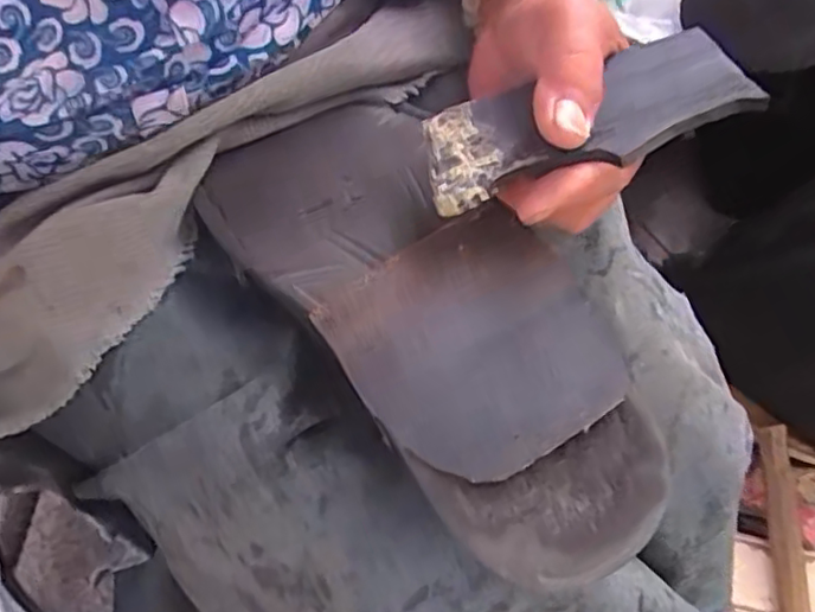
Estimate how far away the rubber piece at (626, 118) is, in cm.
26.0
